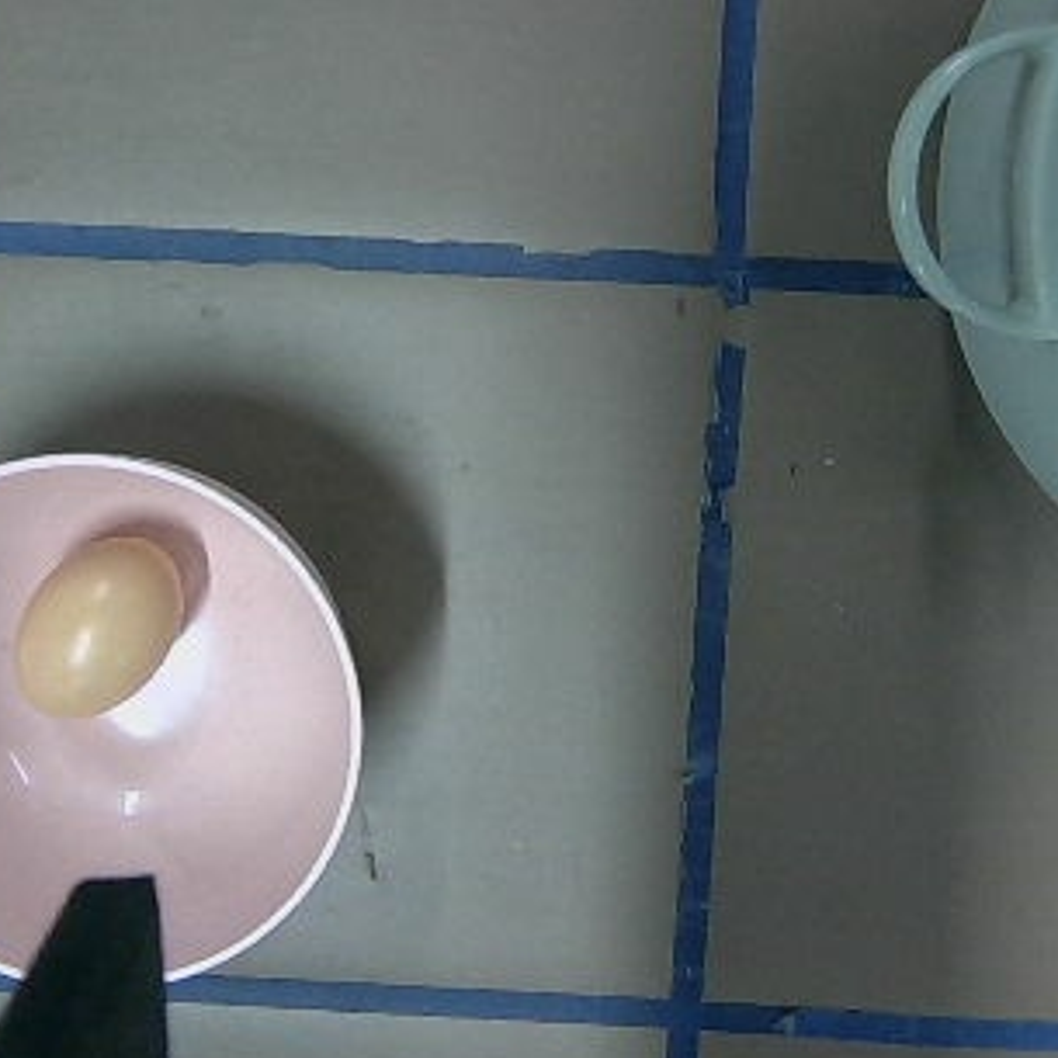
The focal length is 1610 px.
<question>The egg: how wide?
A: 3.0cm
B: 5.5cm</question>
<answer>B</answer>
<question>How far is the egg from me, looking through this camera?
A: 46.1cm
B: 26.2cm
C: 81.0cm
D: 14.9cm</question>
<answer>A</answer>
